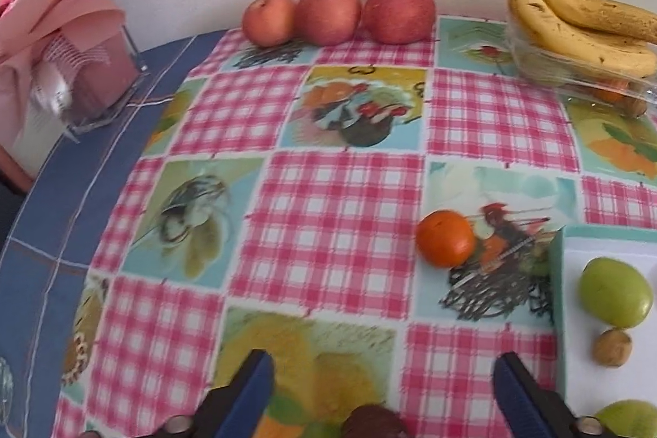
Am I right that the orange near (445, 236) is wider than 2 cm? yes
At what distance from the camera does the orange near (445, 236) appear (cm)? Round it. The orange near (445, 236) sits about 20 cm away.
